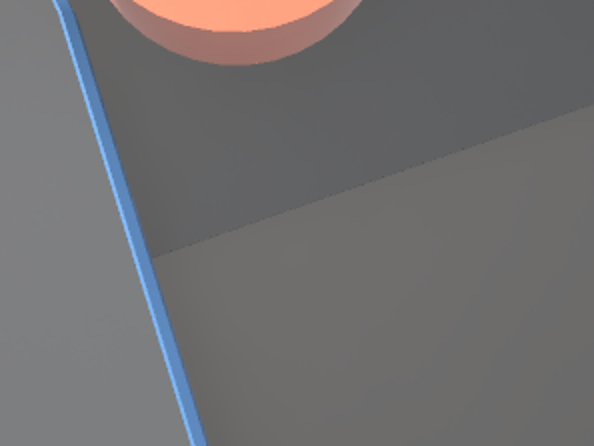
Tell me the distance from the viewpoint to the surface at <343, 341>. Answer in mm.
154 mm.

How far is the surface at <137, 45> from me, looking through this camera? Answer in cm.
15.6 cm.

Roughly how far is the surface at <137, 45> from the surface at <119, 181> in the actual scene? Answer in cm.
2.4 cm.

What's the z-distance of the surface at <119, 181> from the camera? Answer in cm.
14.7 cm.

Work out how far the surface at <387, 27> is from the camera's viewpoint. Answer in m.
0.158 m.

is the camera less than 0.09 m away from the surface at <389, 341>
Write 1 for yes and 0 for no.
0

